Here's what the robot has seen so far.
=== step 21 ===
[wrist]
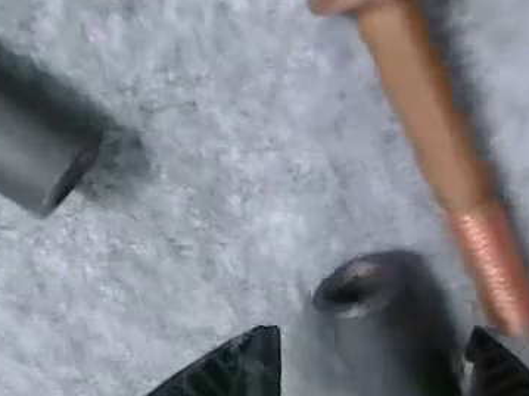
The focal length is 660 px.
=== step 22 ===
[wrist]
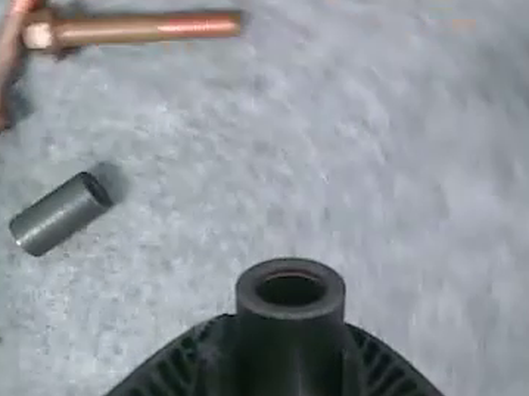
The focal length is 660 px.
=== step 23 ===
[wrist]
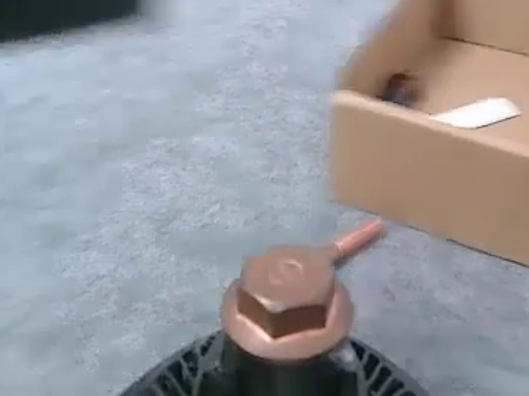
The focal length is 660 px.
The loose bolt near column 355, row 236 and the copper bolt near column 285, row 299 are 222mm apart.
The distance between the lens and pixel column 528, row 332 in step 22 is 261mm.
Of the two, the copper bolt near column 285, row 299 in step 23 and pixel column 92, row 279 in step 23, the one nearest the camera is the copper bolt near column 285, row 299 in step 23.
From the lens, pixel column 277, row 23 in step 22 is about 259mm away.
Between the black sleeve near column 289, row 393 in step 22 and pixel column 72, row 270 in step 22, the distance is 176mm.
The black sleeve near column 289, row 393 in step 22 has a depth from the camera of 119mm.
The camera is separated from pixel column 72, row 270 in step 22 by 275mm.
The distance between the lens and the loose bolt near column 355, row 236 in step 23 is 329mm.
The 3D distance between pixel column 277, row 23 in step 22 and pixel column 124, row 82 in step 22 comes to 63mm.
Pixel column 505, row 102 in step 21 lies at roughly 107mm from the camera.
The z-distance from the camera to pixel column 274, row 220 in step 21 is 123mm.
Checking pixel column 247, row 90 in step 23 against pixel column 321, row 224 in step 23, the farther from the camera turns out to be pixel column 247, row 90 in step 23.
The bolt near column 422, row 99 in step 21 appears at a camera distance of 99mm.
